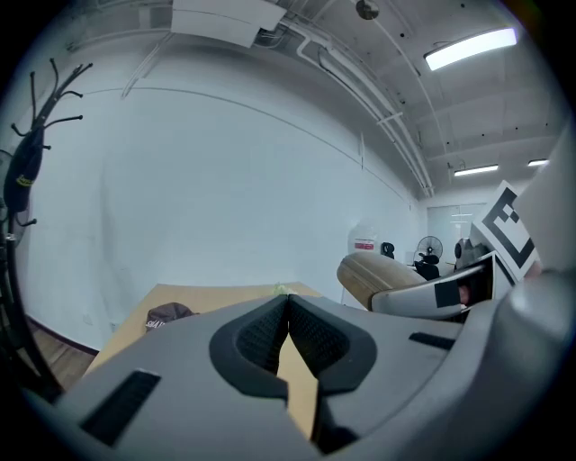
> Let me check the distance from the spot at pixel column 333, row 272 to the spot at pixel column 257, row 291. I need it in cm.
91.5
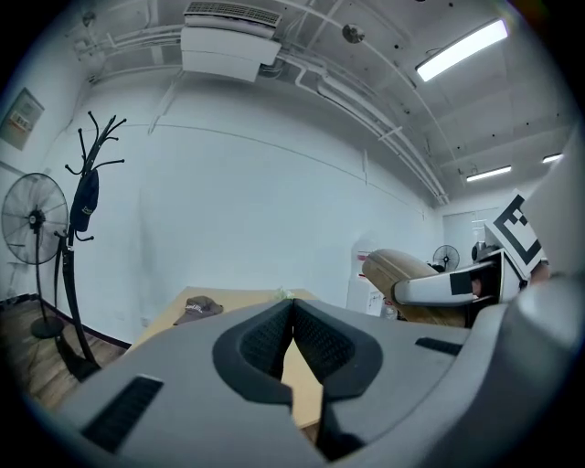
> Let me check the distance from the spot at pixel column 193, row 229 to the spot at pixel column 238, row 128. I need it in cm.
111.9
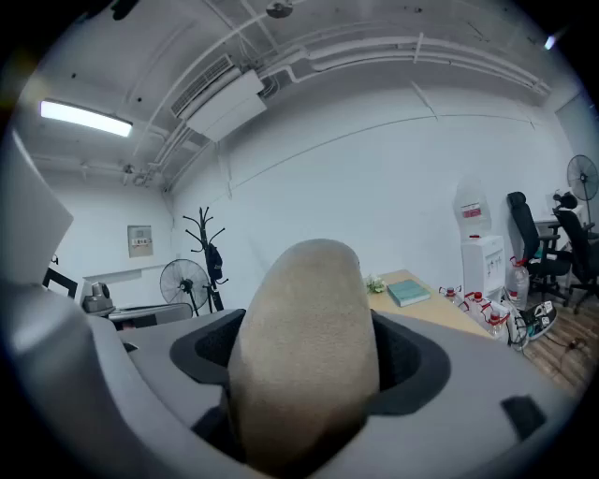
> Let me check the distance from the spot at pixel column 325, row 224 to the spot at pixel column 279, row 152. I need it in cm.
104.2
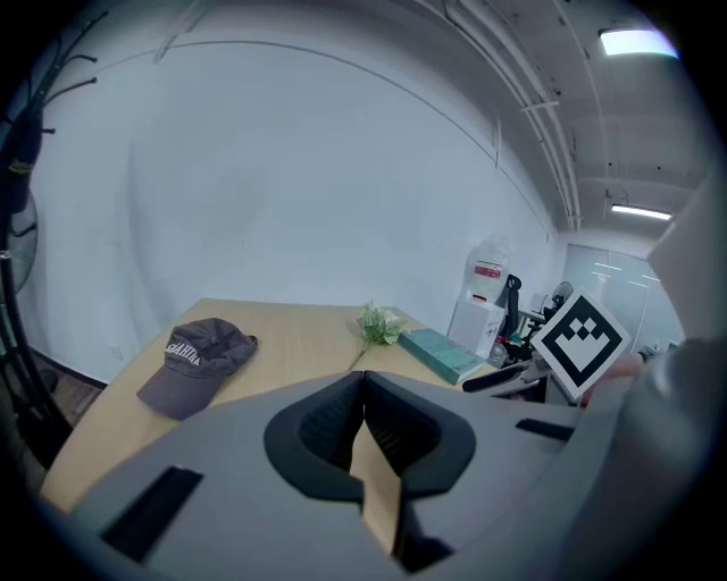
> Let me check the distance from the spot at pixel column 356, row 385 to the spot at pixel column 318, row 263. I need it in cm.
79.7
